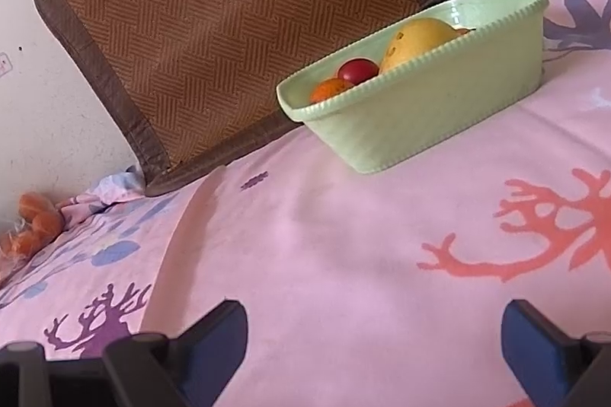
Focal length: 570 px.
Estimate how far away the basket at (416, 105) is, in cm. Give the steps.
Real size: about 14.9 cm
Opposite edges: (315, 133), (541, 20)
Apparent size = sqrt((541 - 315)^2 + (133 - 20)^2) = 253 px
Distance = focal length * real size / apparent size = 570 * 14.9 / 253 = 33.6 cm
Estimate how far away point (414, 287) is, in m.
0.225
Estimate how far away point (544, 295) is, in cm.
18.8
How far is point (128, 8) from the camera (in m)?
0.566
